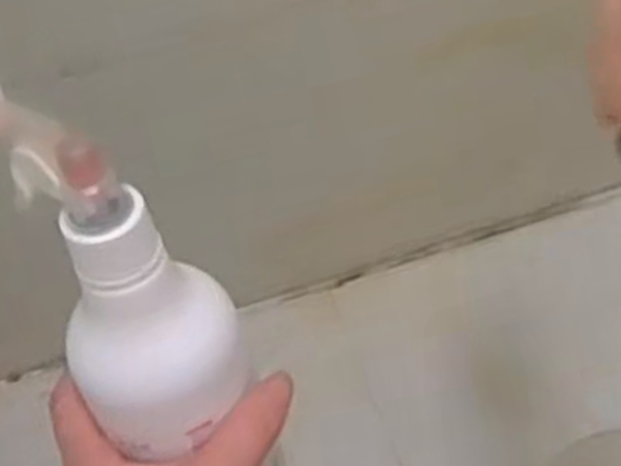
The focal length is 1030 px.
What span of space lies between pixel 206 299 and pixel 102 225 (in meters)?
0.058

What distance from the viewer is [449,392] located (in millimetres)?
1009

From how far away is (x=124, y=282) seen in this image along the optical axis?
0.365 m

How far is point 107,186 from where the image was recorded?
35.0 cm

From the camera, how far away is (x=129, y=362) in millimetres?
389

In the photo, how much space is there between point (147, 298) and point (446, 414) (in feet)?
2.186

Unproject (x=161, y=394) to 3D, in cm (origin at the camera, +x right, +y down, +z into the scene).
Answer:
(-5.6, 6.1, 39.3)

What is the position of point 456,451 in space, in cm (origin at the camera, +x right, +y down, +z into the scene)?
(14.0, 20.9, 97.5)

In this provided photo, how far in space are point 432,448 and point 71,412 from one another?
2.010 ft

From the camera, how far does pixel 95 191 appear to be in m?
0.346

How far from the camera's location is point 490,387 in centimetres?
102.4

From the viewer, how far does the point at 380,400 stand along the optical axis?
0.994m

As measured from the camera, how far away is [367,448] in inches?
37.83

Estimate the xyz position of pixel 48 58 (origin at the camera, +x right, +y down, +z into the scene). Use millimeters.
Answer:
(-185, -123, 748)

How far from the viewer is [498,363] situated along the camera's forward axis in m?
1.024
